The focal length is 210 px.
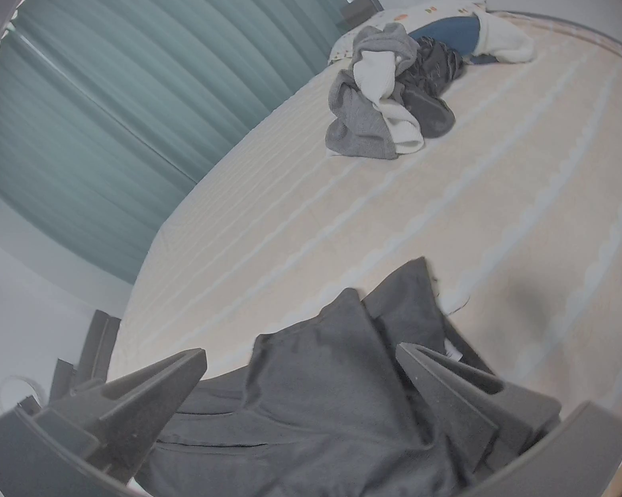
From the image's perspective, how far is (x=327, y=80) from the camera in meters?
0.74

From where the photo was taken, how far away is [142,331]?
0.53m

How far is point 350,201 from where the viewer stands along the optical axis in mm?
276

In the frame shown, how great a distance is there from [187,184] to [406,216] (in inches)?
68.26

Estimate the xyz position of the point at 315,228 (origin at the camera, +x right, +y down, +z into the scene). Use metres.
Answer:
(0.006, -0.028, 0.288)

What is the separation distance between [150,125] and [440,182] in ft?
5.84

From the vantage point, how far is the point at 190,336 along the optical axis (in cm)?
34.3

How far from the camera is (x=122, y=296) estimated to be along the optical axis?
1810mm

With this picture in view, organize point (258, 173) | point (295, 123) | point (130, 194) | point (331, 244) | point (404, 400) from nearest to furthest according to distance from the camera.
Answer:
point (404, 400) < point (331, 244) < point (258, 173) < point (295, 123) < point (130, 194)

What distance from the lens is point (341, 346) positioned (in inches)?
6.99

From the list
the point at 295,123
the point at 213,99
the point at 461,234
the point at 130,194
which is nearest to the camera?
the point at 461,234

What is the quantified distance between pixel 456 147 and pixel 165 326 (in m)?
0.68

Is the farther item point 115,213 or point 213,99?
point 115,213

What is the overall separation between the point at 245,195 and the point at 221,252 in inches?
7.12

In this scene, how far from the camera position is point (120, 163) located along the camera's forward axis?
46.02 inches

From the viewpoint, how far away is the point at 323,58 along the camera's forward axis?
1142mm

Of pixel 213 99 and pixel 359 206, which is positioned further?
pixel 213 99

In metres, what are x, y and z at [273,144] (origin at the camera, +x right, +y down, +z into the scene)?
(-0.120, -0.343, 0.631)

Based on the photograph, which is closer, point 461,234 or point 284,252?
point 461,234

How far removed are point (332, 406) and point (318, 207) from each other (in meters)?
0.25

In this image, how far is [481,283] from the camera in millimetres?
140

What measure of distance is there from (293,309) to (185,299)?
1.136ft

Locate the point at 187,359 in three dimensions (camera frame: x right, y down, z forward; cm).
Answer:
(-5.0, 4.6, 7.0)
